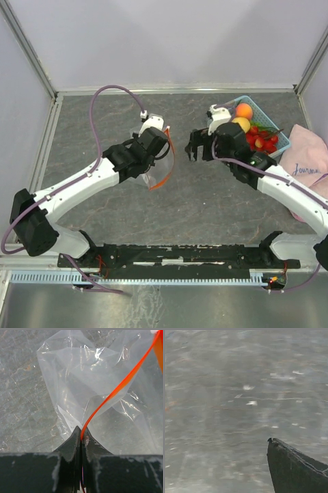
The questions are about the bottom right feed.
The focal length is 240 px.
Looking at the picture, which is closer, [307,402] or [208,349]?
[307,402]

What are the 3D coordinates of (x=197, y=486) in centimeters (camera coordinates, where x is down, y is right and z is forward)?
(10.6, -6.9, 33.8)

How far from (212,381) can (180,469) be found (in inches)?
5.47

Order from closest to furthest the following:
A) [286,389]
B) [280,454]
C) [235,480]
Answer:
[280,454] < [235,480] < [286,389]

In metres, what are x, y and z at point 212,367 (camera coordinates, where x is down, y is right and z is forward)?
(-0.067, -0.052, 0.372)

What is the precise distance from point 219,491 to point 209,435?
0.080m

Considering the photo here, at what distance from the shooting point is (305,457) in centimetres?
11.8

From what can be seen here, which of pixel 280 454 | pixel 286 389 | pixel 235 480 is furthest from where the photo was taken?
pixel 286 389

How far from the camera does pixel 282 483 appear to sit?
0.128 meters

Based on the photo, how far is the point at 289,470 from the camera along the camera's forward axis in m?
0.119

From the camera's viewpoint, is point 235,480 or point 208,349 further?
point 208,349

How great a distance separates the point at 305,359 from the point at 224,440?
0.163 m

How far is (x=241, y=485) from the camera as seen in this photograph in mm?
336

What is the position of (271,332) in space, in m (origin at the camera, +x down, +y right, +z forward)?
(-0.118, 0.036, 0.378)

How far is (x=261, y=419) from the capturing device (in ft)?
1.157

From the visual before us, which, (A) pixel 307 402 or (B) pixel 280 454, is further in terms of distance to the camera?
(A) pixel 307 402

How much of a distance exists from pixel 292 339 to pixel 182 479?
0.258 m

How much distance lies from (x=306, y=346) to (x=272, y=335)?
0.168 ft

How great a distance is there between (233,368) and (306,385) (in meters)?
0.106

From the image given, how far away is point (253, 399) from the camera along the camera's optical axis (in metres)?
0.359

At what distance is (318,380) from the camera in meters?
0.360

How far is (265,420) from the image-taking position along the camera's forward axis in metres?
0.352

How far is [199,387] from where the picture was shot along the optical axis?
1.205 ft
